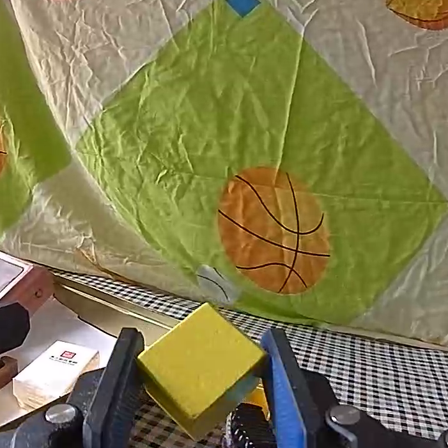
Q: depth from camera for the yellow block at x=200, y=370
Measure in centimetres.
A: 10.1 cm.
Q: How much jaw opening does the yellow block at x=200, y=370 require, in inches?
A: 1.2 in.
